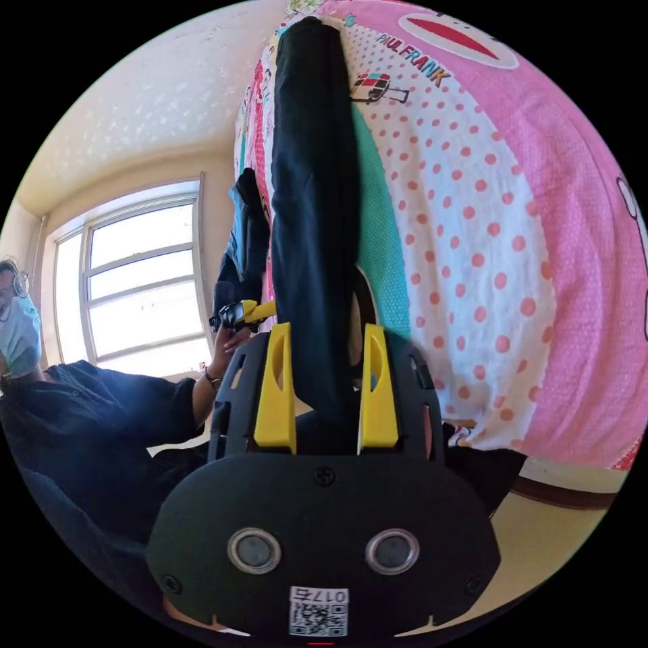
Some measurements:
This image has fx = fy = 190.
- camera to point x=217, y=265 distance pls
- 130 centimetres
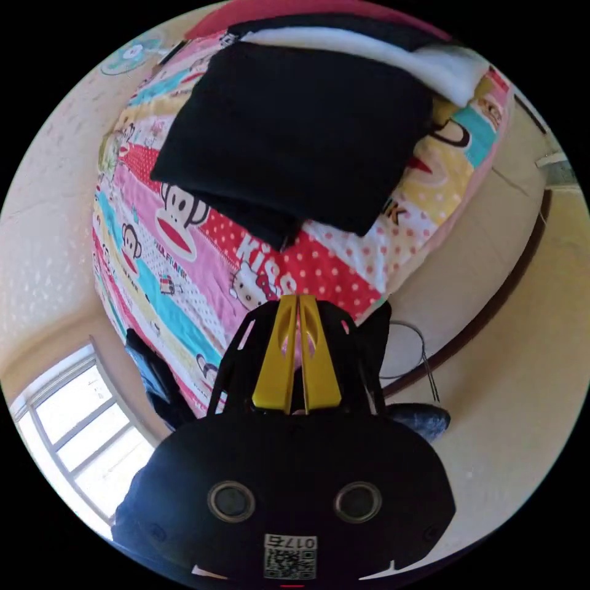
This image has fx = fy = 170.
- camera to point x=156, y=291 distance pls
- 42 centimetres
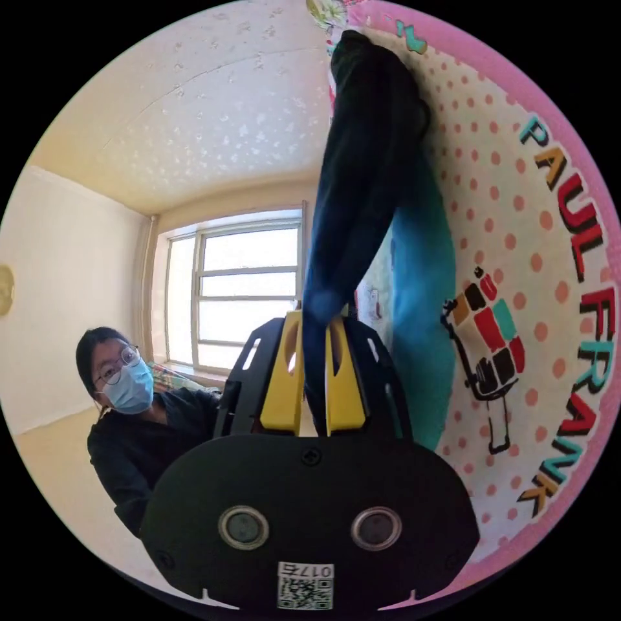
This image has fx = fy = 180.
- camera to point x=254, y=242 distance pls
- 184 centimetres
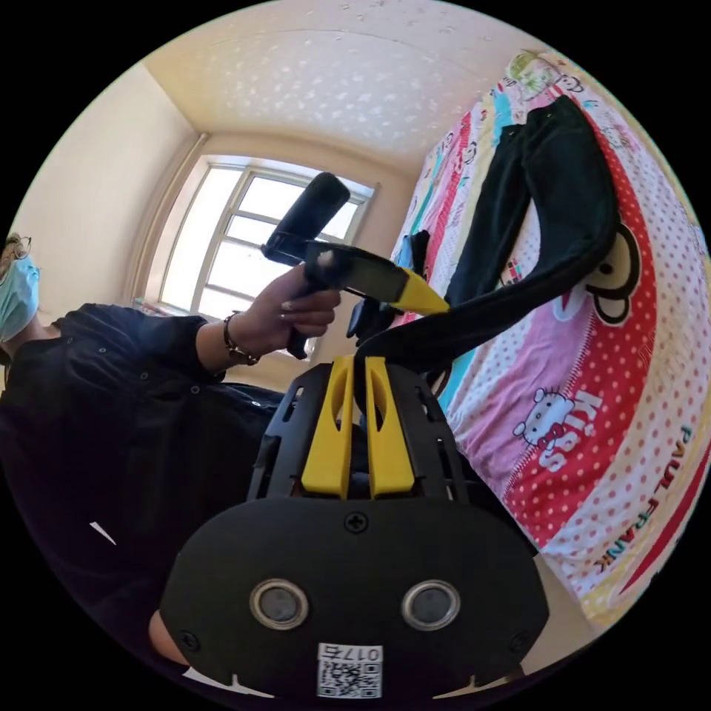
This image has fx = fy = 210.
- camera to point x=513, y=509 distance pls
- 16 centimetres
